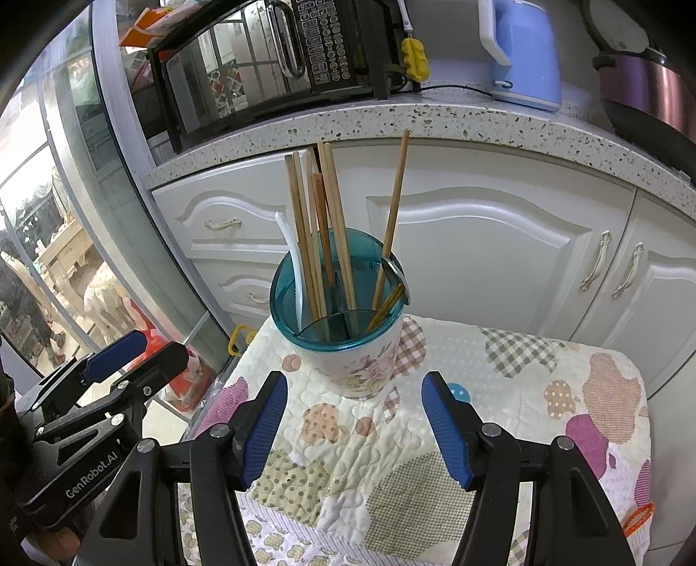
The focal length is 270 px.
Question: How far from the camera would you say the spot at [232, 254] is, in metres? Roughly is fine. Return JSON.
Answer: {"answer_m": 0.52}

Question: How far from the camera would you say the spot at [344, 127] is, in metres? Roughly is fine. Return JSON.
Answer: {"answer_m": 0.26}

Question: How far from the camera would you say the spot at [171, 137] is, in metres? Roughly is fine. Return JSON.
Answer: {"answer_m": 0.45}

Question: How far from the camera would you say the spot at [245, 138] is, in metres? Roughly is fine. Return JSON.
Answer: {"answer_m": 0.31}

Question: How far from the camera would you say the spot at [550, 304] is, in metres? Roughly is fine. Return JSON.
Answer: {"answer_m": 0.35}

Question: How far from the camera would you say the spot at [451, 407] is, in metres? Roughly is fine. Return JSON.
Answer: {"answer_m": 0.09}

